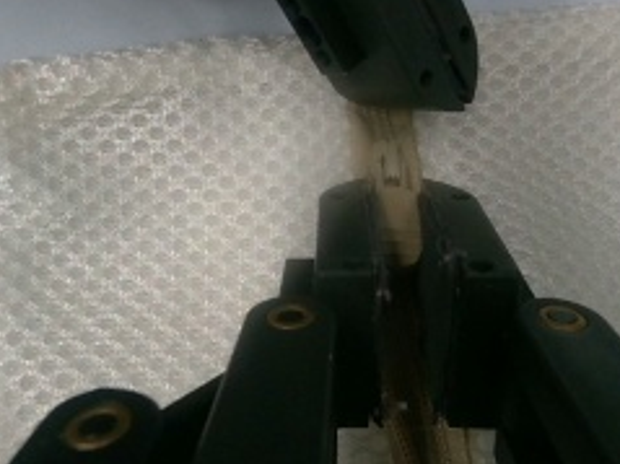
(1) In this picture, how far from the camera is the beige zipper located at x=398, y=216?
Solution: Approximately 0.097 meters.
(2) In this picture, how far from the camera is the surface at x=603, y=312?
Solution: Approximately 0.110 meters.
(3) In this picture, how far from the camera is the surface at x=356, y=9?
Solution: Approximately 0.085 meters.
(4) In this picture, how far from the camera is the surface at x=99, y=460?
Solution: Approximately 0.055 meters.
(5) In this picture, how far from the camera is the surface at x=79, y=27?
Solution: Approximately 0.130 meters.
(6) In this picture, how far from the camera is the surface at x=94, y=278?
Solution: Approximately 0.116 meters.
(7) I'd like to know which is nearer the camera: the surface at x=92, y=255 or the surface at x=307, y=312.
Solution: Closer: the surface at x=307, y=312
